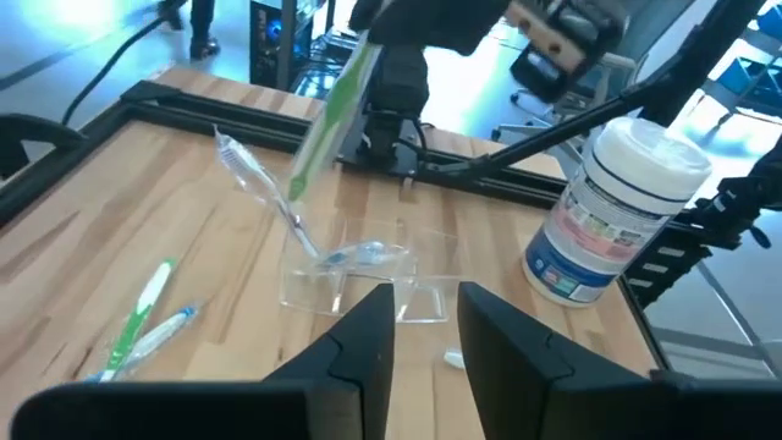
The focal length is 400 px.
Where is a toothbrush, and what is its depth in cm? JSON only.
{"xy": [139, 315], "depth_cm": 34.3}
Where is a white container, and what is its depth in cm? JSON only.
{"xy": [644, 170], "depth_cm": 36.7}
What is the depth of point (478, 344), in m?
0.087
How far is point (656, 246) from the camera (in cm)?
67.1
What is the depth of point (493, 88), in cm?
325.6
